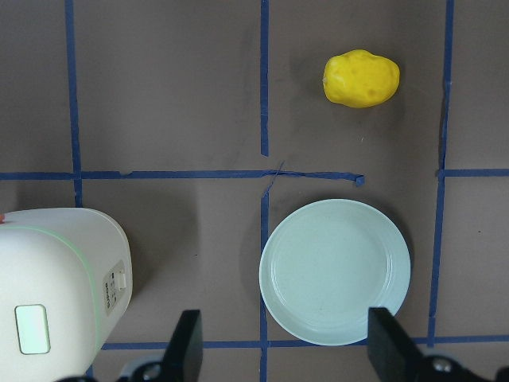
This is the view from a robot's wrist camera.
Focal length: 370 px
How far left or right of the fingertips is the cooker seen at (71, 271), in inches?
left by 7.0 in

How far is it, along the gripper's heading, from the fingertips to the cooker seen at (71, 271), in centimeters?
around 16.5 cm

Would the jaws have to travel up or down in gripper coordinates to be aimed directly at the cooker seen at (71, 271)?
down

